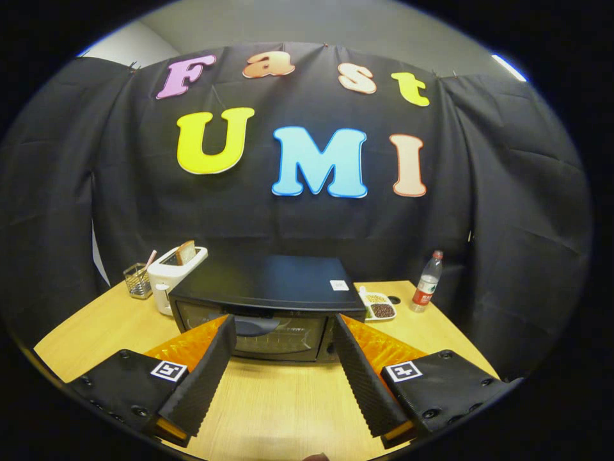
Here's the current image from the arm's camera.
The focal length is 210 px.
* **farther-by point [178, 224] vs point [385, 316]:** 28cm
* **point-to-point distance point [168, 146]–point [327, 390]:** 109cm
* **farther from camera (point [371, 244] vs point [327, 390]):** point [371, 244]
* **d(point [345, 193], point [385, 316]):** 55cm
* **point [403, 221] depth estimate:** 86cm
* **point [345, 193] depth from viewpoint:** 82cm
